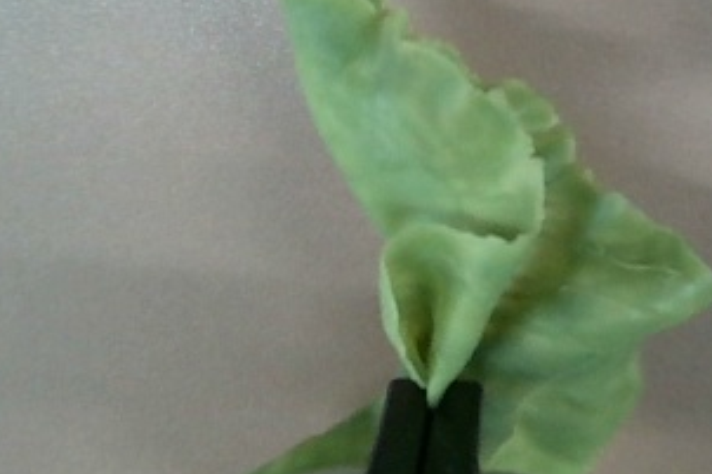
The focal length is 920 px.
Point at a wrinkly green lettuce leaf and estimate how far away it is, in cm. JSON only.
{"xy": [526, 281], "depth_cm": 16.1}
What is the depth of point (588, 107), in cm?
19.9
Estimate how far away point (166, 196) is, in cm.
20.4
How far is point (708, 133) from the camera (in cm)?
19.9
